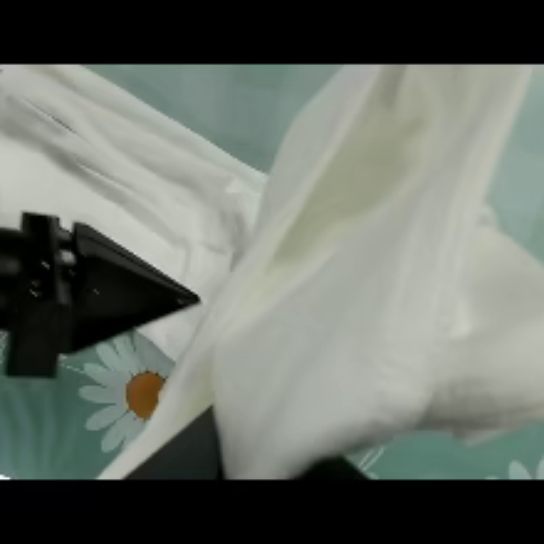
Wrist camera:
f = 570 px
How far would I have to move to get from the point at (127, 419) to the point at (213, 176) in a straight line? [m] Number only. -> 0.209
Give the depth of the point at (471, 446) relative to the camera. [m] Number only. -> 0.413
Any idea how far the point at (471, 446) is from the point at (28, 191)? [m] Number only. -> 0.404
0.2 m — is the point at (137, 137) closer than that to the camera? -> no
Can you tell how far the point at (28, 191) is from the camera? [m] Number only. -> 0.473
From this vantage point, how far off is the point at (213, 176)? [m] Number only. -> 0.451
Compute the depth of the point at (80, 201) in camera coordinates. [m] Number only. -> 0.468
